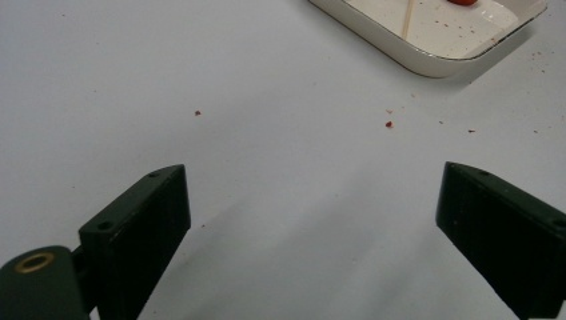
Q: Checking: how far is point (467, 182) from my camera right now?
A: From the look of it, point (467, 182) is 8.0 cm from the camera.
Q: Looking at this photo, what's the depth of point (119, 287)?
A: Relative to the camera, point (119, 287) sits at a depth of 6.0 cm.
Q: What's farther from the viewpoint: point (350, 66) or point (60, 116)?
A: Looking at point (350, 66) and point (60, 116), the one further back is point (350, 66).
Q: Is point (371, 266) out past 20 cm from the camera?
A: No
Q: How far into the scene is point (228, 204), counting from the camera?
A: From the lens, point (228, 204) is about 12.3 cm away.
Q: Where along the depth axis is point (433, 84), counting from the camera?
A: The distance between the lens and point (433, 84) is 17.9 cm.
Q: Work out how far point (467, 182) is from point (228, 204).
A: distance from point (467, 182) to point (228, 204) is roughly 8.7 cm
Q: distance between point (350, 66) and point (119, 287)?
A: Point (119, 287) lies at a distance from point (350, 66) of about 16.7 cm.
